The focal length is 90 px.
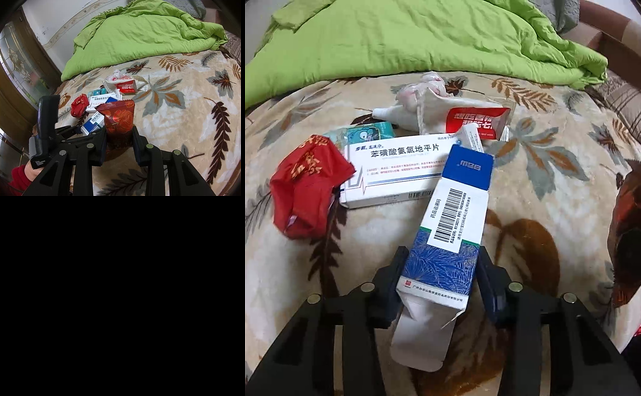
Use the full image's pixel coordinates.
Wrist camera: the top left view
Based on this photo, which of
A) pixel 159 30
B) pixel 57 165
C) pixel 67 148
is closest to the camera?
pixel 57 165

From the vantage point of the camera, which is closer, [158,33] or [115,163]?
[115,163]

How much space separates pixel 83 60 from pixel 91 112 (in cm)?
43.0

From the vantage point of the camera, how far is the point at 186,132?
0.135m

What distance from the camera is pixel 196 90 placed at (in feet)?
0.583

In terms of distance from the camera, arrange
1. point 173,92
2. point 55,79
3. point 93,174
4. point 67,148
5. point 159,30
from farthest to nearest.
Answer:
point 55,79
point 159,30
point 173,92
point 93,174
point 67,148

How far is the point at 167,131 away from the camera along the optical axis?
0.157 m

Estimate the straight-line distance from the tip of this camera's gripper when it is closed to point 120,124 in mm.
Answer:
33

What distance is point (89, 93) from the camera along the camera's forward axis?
329mm

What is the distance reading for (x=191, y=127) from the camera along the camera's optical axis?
0.135 meters

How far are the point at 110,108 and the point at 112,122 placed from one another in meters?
0.017

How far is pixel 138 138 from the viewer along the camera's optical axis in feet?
0.291

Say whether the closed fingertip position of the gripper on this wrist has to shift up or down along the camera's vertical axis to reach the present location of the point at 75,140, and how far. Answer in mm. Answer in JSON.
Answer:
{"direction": "down", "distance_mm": 26}

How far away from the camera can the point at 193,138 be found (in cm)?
12.0

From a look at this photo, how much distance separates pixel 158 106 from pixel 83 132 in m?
0.190

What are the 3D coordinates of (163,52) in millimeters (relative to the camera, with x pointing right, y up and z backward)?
(214, 249, -357)

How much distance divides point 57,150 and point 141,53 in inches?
18.96

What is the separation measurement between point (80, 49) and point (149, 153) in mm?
705

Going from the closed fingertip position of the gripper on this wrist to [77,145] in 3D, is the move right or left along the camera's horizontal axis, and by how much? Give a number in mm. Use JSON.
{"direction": "left", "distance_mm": 66}

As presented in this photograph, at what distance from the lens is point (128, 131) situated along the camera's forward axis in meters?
0.103

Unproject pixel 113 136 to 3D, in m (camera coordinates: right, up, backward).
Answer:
(-0.007, -0.038, -0.103)

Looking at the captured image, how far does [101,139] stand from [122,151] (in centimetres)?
10.1

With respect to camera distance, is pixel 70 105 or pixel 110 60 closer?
pixel 70 105

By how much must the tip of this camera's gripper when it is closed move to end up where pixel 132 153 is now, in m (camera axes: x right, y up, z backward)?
(0.024, -0.056, -0.028)

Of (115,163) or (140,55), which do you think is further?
(140,55)

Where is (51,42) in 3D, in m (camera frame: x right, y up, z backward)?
(-0.865, 0.787, -0.737)

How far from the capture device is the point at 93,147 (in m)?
0.073
